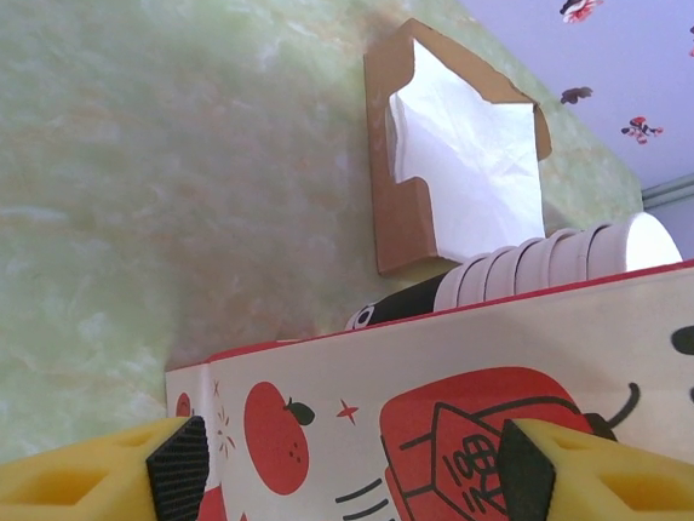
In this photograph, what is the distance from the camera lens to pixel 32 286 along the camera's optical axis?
224 mm

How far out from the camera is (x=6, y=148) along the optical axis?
23.2 centimetres

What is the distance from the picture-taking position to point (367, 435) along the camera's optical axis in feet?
0.475

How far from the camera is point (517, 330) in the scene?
0.114m

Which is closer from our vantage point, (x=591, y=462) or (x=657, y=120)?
(x=591, y=462)

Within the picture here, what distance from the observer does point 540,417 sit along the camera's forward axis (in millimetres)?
109

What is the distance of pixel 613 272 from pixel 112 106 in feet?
0.891

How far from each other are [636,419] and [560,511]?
1.55 inches

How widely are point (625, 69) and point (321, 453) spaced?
2.256 feet

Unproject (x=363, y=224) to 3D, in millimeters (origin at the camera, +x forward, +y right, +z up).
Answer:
(376, 13, 28)

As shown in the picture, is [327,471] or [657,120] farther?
[657,120]

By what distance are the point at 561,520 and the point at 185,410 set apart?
0.653 ft

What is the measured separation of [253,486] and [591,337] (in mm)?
142

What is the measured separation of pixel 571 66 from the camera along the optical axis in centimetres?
63.8

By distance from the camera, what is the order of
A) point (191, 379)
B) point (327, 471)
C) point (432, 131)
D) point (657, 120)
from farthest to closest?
point (657, 120) → point (432, 131) → point (191, 379) → point (327, 471)

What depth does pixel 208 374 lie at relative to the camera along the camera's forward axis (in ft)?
0.705

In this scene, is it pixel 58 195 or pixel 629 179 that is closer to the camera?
pixel 58 195

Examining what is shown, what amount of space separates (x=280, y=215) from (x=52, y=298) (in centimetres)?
14.7

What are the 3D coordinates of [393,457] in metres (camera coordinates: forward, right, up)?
(0.138, 0.013, -0.057)

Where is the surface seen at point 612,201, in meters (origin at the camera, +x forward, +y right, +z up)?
(0.727, 0.408, 0.090)

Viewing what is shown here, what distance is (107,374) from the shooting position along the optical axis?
23.6 centimetres

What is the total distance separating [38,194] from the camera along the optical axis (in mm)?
236

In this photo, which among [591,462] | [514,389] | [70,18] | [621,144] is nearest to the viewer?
[591,462]
